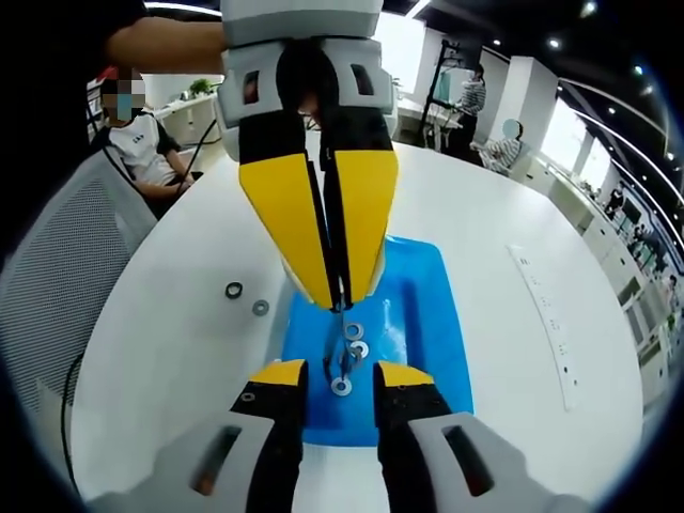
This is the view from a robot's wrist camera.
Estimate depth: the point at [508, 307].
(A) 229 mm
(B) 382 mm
A
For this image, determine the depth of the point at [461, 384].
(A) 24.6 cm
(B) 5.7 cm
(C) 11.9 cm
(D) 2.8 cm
C
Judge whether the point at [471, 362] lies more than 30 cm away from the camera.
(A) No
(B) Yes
A
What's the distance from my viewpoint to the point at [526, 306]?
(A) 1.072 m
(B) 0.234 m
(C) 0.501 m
B
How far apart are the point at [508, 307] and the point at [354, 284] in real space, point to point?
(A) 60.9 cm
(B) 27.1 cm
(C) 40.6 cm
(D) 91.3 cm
B
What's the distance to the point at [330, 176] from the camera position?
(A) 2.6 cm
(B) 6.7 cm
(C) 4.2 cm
B
